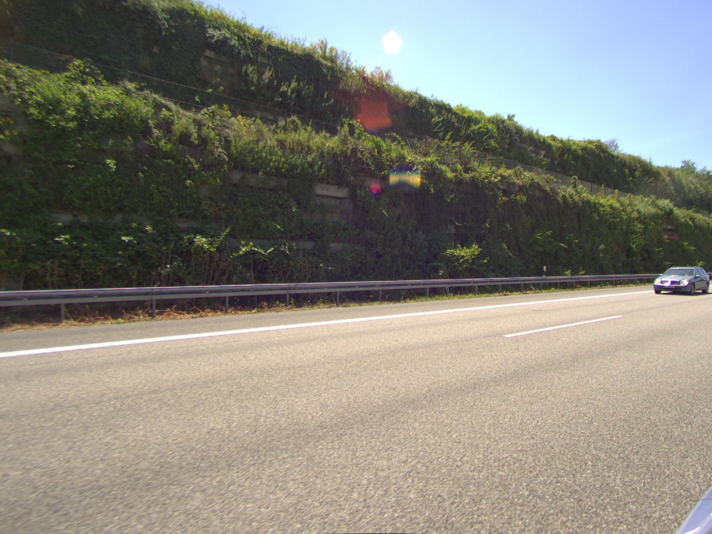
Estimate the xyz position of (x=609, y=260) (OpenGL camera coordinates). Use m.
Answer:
(20.56, 0.45, -34.89)

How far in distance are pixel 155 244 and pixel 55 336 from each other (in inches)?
214

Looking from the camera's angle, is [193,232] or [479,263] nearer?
[193,232]

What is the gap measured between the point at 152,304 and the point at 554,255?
25.8 meters

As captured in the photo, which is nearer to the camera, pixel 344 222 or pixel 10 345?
pixel 10 345

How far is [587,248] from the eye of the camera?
1300 inches

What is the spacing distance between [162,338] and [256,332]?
1739 millimetres

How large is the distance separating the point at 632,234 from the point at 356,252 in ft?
105

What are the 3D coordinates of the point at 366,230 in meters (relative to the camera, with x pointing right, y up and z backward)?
(0.49, 1.58, -20.09)

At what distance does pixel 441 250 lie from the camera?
73.1 ft

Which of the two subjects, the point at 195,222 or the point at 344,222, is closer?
the point at 195,222

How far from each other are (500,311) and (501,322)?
7.96 ft

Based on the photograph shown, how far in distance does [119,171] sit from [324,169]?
7.85m

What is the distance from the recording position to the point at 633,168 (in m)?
56.3

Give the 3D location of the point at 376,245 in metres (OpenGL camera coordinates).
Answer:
(0.96, 0.92, -20.16)

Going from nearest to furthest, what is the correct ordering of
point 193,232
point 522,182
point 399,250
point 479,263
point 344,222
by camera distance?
point 193,232
point 344,222
point 399,250
point 479,263
point 522,182

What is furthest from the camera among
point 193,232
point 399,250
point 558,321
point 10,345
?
point 399,250

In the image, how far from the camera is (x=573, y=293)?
66.9 ft

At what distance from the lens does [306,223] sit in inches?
717

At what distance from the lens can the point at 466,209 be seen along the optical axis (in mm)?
25016

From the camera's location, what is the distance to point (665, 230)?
45.9 m

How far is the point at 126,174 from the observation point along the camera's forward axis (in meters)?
14.4

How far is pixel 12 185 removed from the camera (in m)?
12.6
